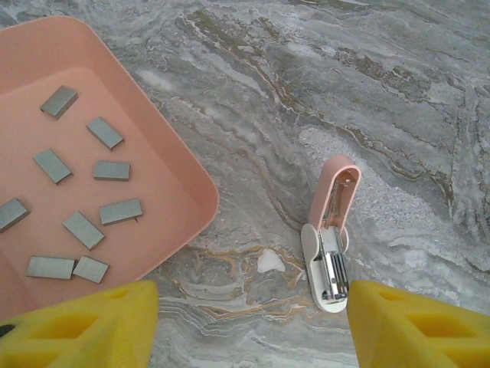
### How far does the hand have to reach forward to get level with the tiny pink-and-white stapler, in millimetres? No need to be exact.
To be level with the tiny pink-and-white stapler, the gripper must still advance 116 millimeters.

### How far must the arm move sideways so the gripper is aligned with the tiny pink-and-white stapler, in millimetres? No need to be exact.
The left-right offset of the tiny pink-and-white stapler with respect to the end effector is 53 millimeters to the right.

